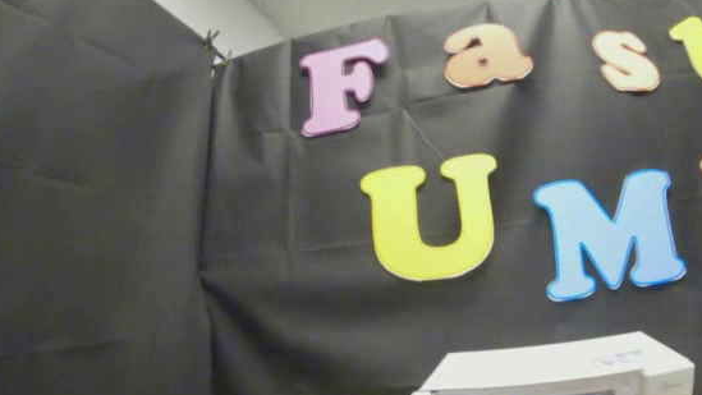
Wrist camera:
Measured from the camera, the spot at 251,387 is 1024 mm away.
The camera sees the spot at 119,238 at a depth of 907 mm.
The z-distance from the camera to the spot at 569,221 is 901 mm.
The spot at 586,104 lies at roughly 981 mm from the camera.
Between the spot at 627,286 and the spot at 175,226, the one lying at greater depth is the spot at 175,226.
